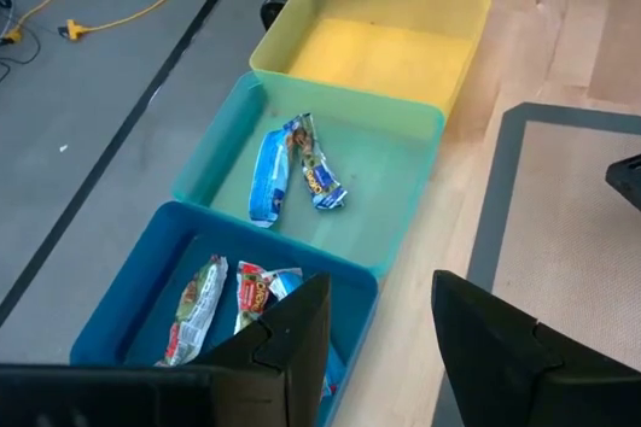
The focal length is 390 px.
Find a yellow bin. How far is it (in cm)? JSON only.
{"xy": [388, 47], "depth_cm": 53.6}
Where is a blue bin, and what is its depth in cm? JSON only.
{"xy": [190, 233], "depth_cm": 46.1}
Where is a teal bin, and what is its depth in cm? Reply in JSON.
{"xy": [377, 130], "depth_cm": 47.1}
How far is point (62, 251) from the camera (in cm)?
160.1
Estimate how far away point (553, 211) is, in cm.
39.8
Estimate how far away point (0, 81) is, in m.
2.20
